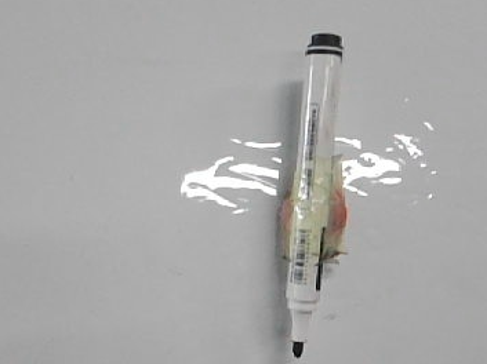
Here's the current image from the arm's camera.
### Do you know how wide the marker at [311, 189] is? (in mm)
roughly 16 millimeters

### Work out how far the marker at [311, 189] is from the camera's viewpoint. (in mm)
roughly 280 millimeters

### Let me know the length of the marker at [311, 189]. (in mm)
roughly 134 millimeters

